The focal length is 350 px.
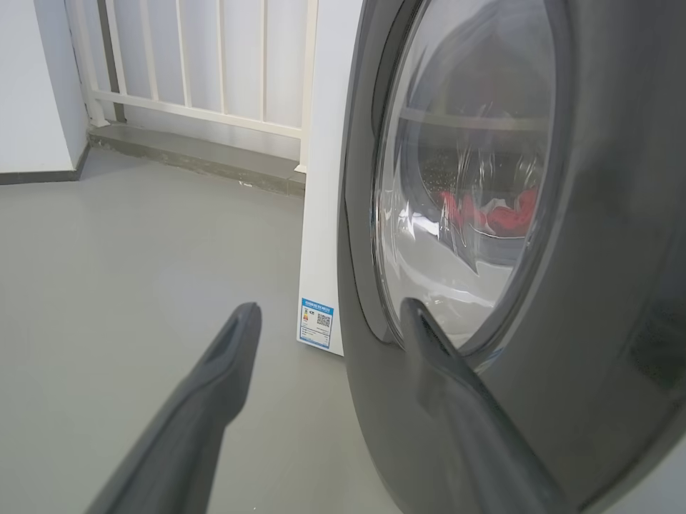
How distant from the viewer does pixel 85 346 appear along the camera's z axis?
626 mm

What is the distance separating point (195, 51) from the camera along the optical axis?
3.832 ft

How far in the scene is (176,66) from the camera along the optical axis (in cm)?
121.7

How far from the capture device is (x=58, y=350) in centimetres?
61.3

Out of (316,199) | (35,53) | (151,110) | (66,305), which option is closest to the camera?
(316,199)

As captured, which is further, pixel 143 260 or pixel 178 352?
pixel 143 260

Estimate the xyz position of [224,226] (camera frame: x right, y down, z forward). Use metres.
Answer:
(-0.362, -0.092, 1.057)

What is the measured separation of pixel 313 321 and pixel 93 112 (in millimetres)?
1433

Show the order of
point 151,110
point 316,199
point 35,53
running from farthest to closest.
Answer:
point 151,110
point 35,53
point 316,199

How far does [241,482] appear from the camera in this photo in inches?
18.47

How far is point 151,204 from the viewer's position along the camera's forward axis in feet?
3.73

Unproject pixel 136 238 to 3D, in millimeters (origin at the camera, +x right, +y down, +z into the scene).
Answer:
(-571, -52, 955)

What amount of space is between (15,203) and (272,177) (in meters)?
0.81

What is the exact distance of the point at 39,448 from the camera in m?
0.46

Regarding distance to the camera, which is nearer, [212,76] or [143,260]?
[143,260]

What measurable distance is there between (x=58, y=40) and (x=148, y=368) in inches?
49.09

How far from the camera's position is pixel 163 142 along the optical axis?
1.39m

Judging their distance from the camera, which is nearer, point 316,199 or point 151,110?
point 316,199

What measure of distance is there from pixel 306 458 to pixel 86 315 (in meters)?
0.53

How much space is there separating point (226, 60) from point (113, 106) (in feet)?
2.10

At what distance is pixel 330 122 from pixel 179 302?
533 millimetres

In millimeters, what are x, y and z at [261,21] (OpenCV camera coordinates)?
(-251, -732, 1046)

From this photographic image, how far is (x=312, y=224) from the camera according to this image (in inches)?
21.69
